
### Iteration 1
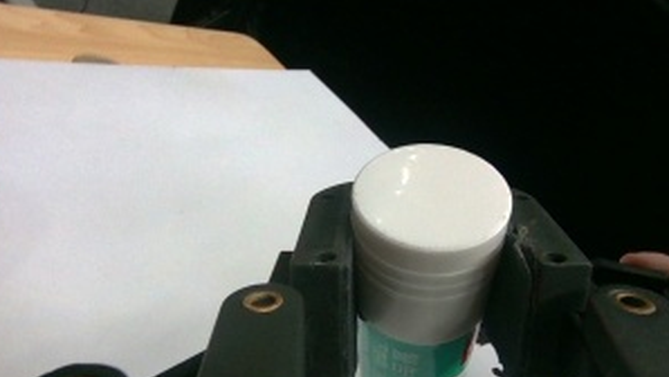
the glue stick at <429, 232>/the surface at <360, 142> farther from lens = the surface at <360, 142>
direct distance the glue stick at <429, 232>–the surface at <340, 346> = 1.0 inches
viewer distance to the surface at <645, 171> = 38.0 inches

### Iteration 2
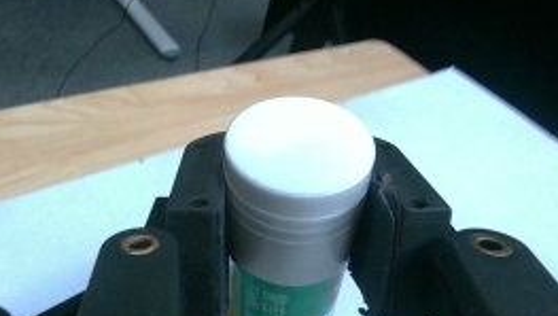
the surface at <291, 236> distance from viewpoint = 3.4 inches
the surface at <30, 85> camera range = 47.3 inches
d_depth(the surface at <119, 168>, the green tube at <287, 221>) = 7.7 inches
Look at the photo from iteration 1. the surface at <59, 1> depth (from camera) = 62.9 inches

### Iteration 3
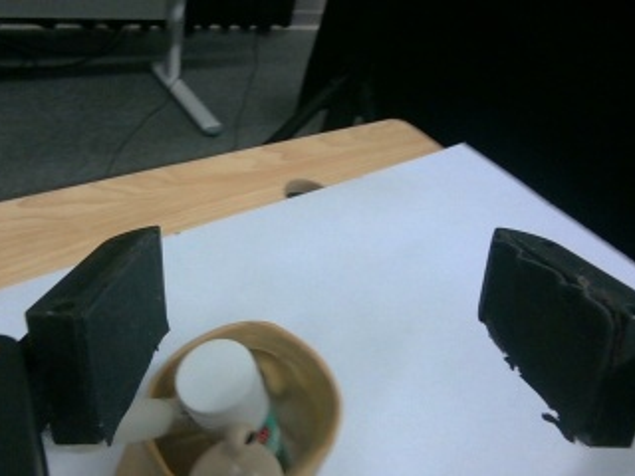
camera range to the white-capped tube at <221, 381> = 5.2 inches
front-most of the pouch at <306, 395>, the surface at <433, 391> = the pouch at <306, 395>
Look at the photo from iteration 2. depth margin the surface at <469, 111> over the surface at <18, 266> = 10.4 inches
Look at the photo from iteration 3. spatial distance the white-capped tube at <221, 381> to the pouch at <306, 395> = 2.5 inches

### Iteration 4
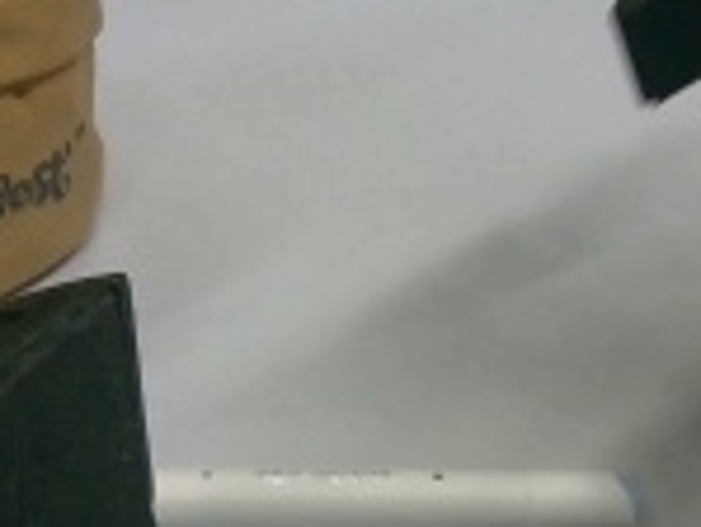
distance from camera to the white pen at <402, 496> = 8.5 inches
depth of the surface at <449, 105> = 14.9 inches
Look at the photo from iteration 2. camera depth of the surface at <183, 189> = 3.2 inches
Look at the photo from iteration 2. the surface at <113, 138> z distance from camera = 12.7 inches
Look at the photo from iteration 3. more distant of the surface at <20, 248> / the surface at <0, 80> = the surface at <0, 80>
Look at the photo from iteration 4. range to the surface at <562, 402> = 10.2 inches
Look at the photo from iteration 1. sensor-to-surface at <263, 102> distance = 19.0 inches
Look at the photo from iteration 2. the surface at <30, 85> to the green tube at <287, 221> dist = 52.1 inches
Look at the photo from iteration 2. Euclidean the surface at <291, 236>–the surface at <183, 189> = 0.8 inches
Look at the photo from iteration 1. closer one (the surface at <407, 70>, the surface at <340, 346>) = the surface at <340, 346>
